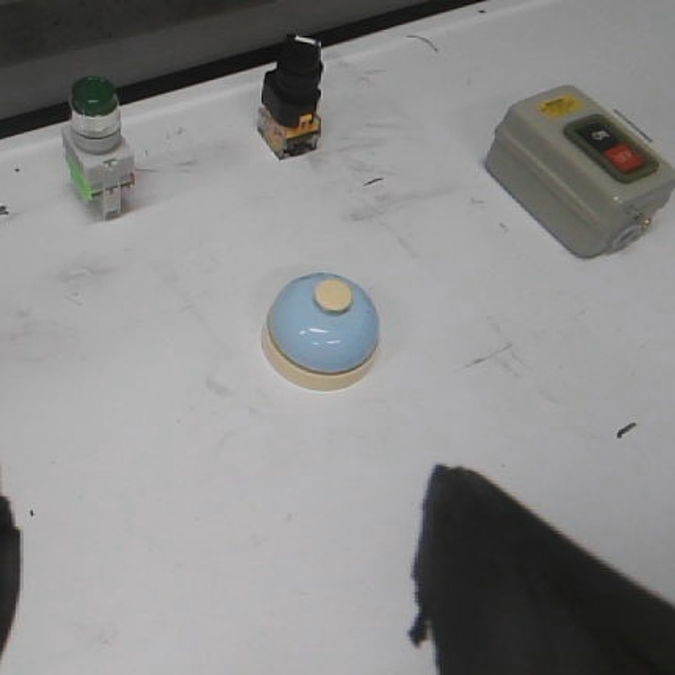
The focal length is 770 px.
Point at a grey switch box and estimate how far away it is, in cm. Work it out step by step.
Position in the image: (570, 160)
Endpoints: (515, 104), (643, 232)
Size in the image = √((643 − 515)² + (232 − 104)²) = 181 px
Physical size ≈ 10.8 cm
Depth = focal length × physical size ÷ size in the image = 770 × 10.8 ÷ 181 = 45.9 cm
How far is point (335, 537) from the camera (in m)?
0.360
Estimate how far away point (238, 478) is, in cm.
37.4
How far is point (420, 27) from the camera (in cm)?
60.1
